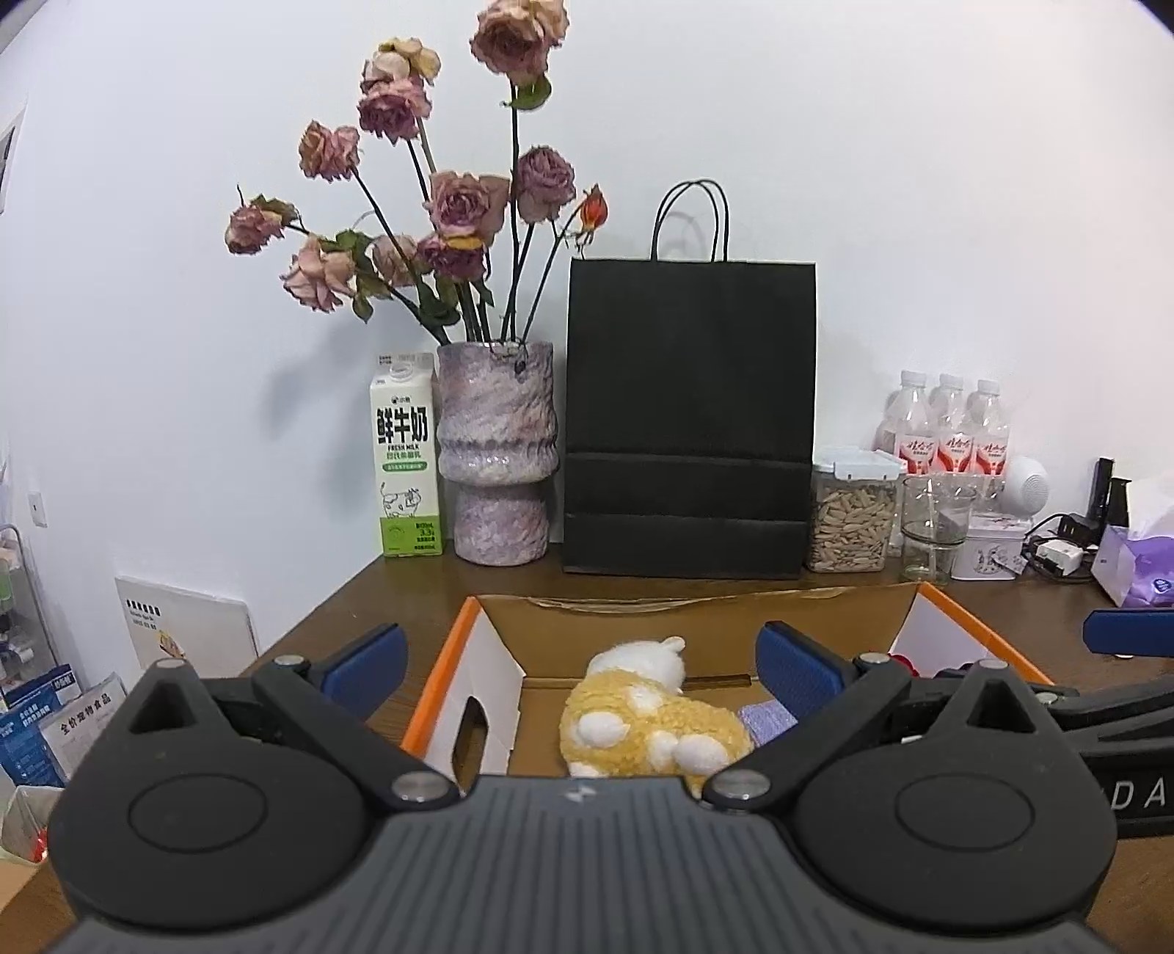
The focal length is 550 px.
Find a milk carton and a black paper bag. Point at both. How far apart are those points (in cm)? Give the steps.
Milk carton: pixel (401, 389), depth ≈ 57.8 cm
Black paper bag: pixel (690, 362), depth ≈ 52.5 cm
Offset in the image plane ≈ 30.7 cm
Depth offset = 57.8 - 52.5 = 5.3 cm
Straight-line distance = √(offset in the image plane² + depth offset²) = √(30.7² + 5.3²) = 31.2 cm
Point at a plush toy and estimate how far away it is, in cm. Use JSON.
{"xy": [629, 720], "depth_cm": 25.4}
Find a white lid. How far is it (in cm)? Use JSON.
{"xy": [841, 461], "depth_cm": 52.7}
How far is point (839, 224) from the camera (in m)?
0.562
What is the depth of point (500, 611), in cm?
35.5
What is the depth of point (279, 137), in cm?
60.9
